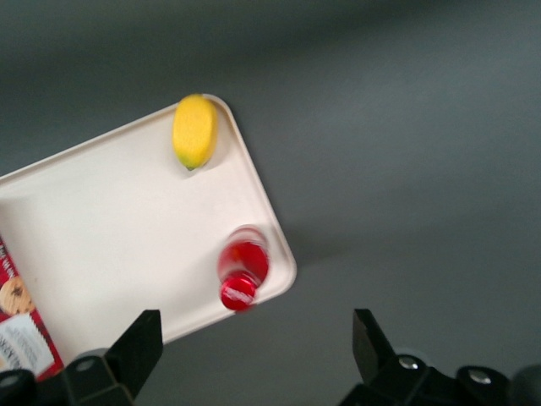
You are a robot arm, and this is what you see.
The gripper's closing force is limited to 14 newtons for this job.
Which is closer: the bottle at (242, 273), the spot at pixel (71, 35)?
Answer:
Comparing the bottle at (242, 273) with the spot at pixel (71, 35), the nearer to the camera is the bottle at (242, 273).
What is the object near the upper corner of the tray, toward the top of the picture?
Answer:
It is a yellow fruit that resembles a lemon or a mango.
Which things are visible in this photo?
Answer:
The photo shows a pale tray, a yellow fruit, a small bottle with a red cap, part of a red package, and black gripper fingers on a grey surface.
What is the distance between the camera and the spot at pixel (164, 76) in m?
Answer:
The spot at pixel (164, 76) has a depth from the camera of 0.393 m.
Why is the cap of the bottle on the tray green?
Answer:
The cap of the bottle is not green; it is red.
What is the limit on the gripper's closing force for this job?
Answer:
The closing force is limited to 14 newtons.
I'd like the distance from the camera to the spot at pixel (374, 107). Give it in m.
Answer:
The z-distance from the camera to the spot at pixel (374, 107) is 0.401 m.
